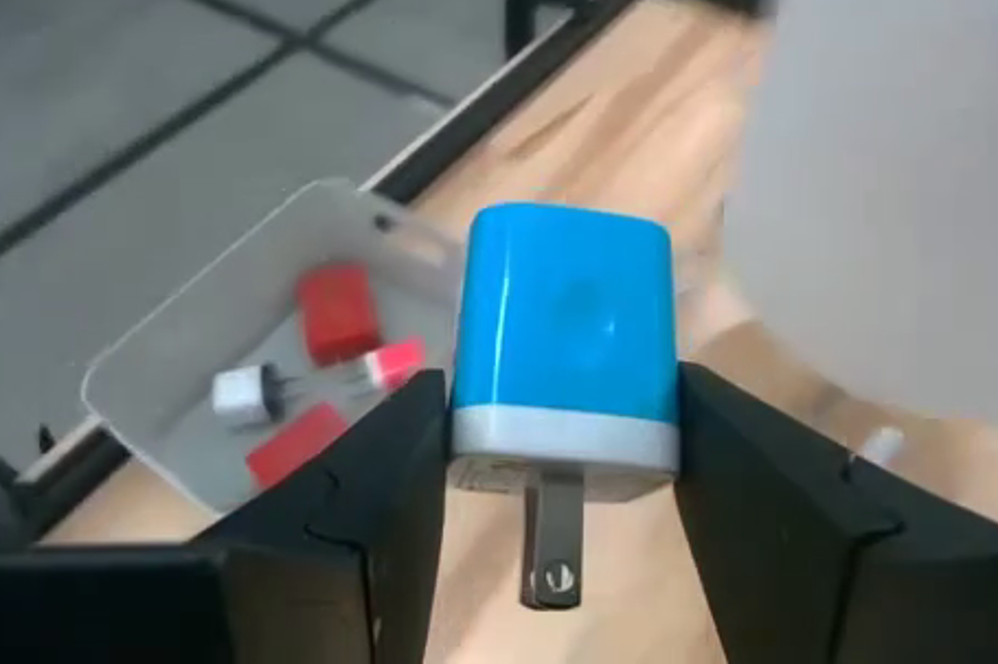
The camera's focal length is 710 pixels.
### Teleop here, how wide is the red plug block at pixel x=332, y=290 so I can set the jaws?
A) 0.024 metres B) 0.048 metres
B

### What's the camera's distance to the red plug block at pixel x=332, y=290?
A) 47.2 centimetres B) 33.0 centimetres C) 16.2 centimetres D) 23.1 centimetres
A

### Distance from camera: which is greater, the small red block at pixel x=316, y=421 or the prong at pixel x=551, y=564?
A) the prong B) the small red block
B

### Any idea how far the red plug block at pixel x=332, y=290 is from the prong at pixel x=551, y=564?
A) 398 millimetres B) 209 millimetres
A

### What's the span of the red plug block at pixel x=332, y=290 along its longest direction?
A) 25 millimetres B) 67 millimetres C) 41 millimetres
B

